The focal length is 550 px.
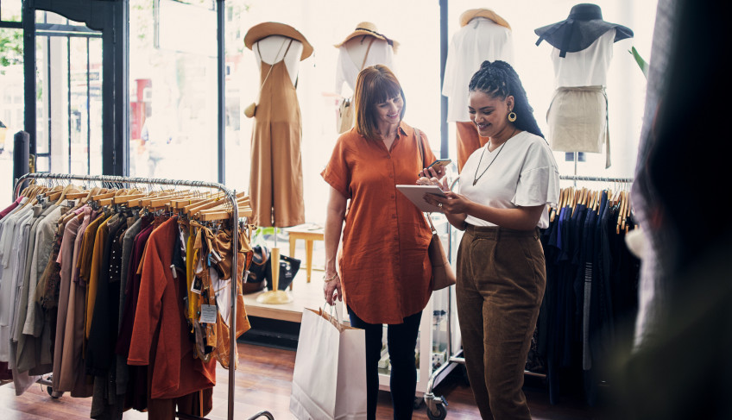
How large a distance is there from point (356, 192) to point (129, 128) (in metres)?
3.04

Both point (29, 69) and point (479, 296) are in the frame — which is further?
point (29, 69)

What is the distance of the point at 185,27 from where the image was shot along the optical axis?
14.1ft

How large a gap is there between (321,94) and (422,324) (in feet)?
8.72

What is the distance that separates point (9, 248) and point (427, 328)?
1.98 metres

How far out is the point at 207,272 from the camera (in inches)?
80.1

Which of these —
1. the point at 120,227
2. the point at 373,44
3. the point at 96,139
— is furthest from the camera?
the point at 96,139

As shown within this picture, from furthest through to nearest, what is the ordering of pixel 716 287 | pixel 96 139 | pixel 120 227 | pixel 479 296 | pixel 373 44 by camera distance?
1. pixel 96 139
2. pixel 373 44
3. pixel 120 227
4. pixel 479 296
5. pixel 716 287

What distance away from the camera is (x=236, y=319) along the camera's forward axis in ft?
7.49

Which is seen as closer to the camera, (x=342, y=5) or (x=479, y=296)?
(x=479, y=296)

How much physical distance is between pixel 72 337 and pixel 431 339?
1.65m

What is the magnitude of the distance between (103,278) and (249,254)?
570 millimetres

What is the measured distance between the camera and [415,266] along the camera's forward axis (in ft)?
6.71

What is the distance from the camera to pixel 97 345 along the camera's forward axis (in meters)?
2.12

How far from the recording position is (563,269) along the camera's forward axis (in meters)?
2.71

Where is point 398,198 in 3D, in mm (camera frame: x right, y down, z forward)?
(120, -41, 2020)

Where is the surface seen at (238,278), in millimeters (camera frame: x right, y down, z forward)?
(-519, 281, 2227)

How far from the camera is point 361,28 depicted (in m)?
3.27

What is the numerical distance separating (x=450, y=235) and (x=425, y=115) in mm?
1071

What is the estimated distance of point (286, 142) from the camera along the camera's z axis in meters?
3.53

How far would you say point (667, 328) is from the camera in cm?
34

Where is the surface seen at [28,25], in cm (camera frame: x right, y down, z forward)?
(-219, -120, 355)

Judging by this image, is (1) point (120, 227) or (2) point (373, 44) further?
(2) point (373, 44)
